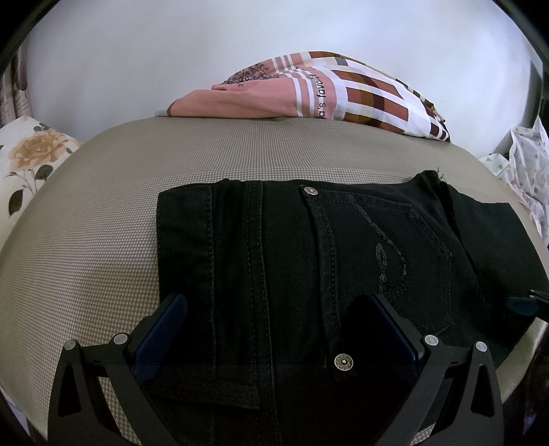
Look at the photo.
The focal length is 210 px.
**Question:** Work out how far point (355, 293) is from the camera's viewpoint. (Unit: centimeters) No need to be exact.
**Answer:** 10 centimeters.

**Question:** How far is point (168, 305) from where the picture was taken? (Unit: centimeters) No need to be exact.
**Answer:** 9 centimeters.

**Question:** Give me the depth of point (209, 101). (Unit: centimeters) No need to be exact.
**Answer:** 34 centimeters.

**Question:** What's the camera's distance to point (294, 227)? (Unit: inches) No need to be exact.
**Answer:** 5 inches.

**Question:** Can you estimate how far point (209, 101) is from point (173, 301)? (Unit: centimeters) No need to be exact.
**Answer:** 38 centimeters.

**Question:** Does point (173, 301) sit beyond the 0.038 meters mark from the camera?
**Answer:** Yes.

